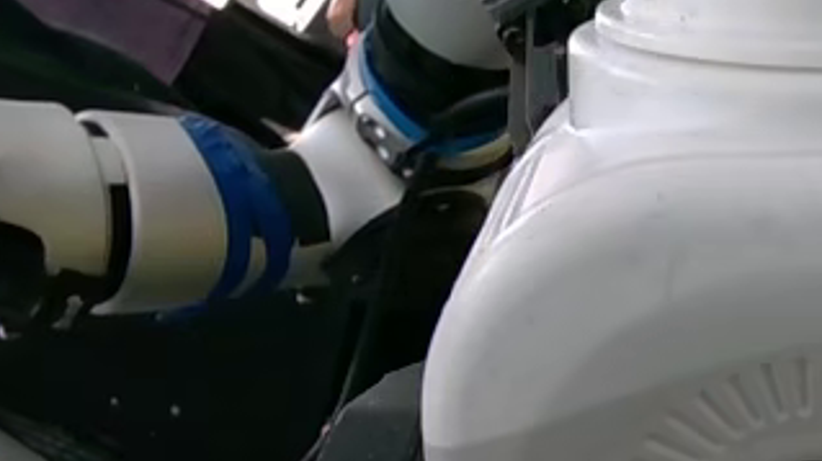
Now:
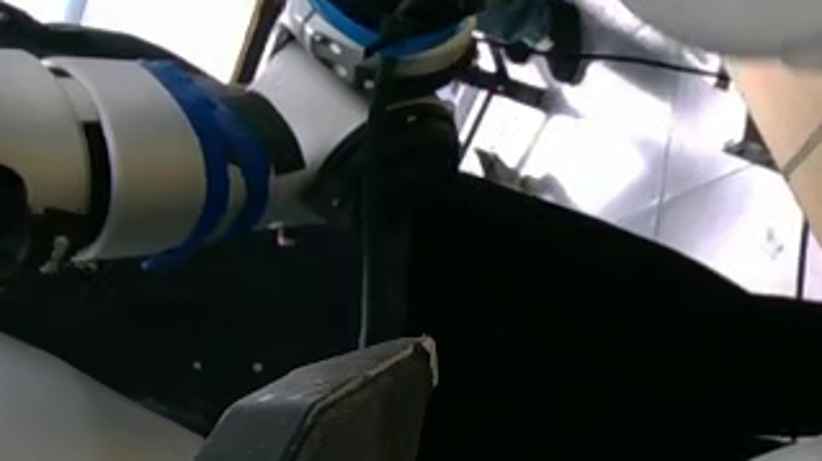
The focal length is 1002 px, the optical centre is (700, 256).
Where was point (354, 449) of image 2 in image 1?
on the gripper
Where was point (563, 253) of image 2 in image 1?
hidden
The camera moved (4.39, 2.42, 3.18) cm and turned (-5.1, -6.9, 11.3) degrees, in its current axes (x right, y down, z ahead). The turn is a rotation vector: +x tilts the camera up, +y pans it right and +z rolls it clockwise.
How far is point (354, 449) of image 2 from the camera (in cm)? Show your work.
In image 1: it moves with the camera, so can't triangulate
Depth: about 8.4 cm
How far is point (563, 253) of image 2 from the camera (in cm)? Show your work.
In image 1: hidden, so can't triangulate
Depth: about 81.2 cm
